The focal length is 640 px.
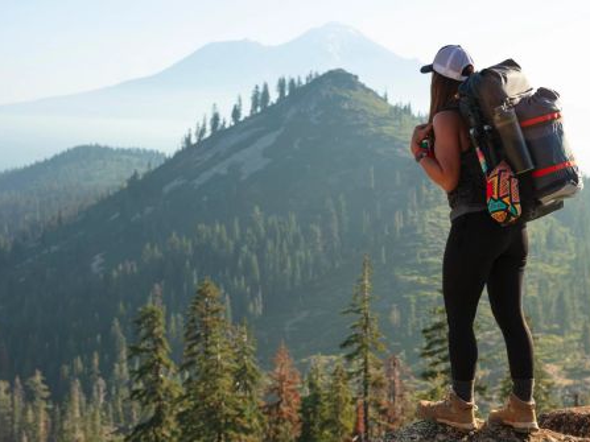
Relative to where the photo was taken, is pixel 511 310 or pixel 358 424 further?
pixel 358 424

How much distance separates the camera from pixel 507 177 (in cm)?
587

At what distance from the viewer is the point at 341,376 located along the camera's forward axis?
42.2 meters

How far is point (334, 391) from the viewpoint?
42.2 meters

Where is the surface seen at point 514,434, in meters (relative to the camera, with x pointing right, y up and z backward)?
(2.43, -2.37, -7.01)

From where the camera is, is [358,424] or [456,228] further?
[358,424]

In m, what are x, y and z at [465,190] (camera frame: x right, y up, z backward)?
(1.69, 0.30, -6.31)

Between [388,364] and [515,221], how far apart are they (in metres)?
45.1

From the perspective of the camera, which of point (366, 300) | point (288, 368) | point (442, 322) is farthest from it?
point (288, 368)

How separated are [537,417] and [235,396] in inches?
1017

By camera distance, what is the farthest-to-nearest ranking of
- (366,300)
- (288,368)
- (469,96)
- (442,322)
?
(288,368) > (366,300) > (442,322) > (469,96)

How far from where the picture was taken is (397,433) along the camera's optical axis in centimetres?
772

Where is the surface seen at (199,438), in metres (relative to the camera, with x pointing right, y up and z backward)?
(-4.71, -10.84, -32.29)

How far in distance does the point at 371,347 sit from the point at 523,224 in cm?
3211

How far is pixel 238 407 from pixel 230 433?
1.30 m

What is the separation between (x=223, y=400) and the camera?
31848mm

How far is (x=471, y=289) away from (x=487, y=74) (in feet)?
7.05

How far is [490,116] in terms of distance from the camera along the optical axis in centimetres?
594

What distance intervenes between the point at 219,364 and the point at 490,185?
27.9 m

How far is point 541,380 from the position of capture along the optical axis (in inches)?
1519

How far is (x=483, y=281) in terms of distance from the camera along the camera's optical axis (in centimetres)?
654

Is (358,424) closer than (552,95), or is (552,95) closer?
(552,95)

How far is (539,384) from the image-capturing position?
127ft
